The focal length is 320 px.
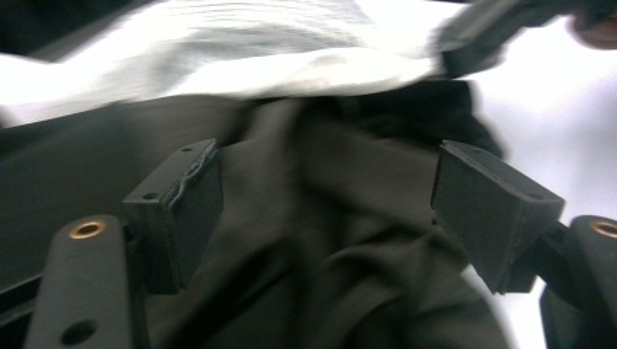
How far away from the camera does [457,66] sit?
6.53 inches

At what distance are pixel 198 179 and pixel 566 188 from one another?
0.912ft

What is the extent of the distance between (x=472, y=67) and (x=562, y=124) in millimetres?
191

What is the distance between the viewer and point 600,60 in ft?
1.10

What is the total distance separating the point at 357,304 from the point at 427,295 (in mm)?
41

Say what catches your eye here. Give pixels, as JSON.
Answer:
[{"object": "garment", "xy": [320, 262]}]

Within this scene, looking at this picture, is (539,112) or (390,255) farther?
(539,112)

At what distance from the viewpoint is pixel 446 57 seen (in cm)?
16.8

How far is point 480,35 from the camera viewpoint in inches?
6.28

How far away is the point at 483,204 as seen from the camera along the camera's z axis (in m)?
0.08

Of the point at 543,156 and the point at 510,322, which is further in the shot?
the point at 543,156

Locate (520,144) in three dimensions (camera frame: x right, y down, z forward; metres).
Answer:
(0.187, -0.027, 0.278)

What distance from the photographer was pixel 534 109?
11.92 inches

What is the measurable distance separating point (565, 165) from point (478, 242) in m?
0.24

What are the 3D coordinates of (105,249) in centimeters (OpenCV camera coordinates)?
(-4.0, 1.5, 6.2)

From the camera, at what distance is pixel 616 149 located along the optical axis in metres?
0.26

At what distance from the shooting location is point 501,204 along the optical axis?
0.07 metres

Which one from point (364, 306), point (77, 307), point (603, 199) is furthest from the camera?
point (603, 199)
